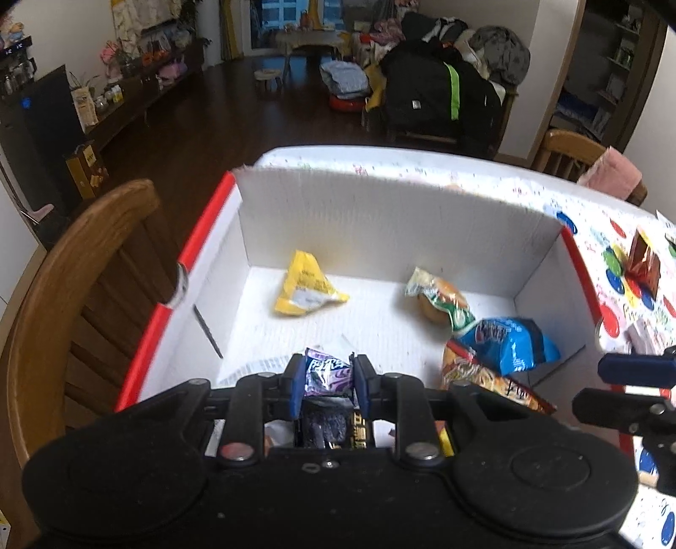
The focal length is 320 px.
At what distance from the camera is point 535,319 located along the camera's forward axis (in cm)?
24.3

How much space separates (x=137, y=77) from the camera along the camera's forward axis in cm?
182.9

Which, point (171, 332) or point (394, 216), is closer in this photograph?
point (171, 332)

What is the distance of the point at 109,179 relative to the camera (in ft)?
5.28

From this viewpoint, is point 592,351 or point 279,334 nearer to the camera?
point 592,351

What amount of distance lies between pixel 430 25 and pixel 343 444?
3511 millimetres

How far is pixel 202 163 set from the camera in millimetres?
1675

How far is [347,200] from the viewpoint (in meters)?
0.23

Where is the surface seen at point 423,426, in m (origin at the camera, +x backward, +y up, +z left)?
(-0.072, -0.035, -0.023)

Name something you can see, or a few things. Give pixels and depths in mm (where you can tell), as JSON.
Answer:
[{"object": "brown snack", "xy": [642, 262]}, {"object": "purple snack packet", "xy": [328, 370], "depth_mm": 156}, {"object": "wooden chair", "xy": [64, 275], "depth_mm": 264}]

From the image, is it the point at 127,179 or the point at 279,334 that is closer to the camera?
the point at 279,334

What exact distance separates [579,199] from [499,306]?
374 millimetres

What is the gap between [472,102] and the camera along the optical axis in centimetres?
144.0

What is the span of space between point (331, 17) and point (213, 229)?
4.64 m

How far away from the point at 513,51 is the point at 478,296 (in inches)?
78.17

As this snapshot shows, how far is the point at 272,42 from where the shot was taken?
3.37 meters

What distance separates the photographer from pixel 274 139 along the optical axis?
1.85 metres

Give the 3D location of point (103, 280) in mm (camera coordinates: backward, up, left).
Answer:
(-341, 10, 305)
